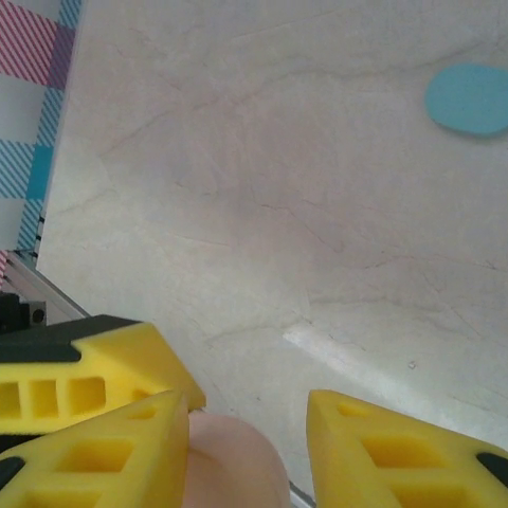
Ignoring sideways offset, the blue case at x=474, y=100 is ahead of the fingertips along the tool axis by 0.22 m.
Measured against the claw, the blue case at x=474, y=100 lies right.
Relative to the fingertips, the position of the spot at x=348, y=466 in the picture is lower.
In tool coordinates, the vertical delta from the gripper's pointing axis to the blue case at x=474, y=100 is 0.05 m up.
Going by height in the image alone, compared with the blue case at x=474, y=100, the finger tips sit lower.
